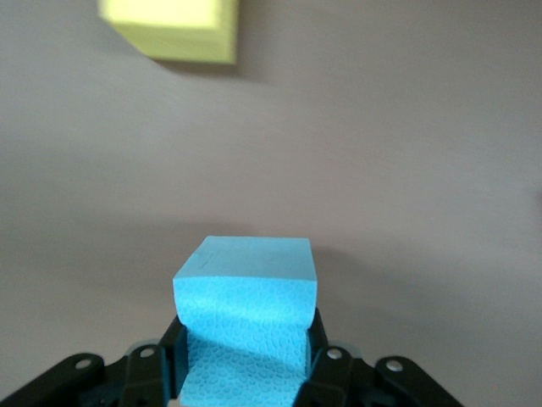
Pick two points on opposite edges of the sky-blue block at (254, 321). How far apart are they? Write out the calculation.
Physical span ≈ 5.4 cm
Edge pixels: (182, 321), (311, 321)
Span in the image = 311 - 182 = 129 px
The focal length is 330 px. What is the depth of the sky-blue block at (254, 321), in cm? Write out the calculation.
Depth = focal length * physical span / span in the image = 330 * 5.4 / 129 = 13.8 cm
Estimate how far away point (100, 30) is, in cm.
23.7
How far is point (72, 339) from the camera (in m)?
0.261
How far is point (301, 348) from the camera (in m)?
0.138
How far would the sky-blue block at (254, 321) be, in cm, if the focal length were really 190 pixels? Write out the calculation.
Depth = focal length * physical span / span in the image = 190 * 5.4 / 129 = 8.0 cm
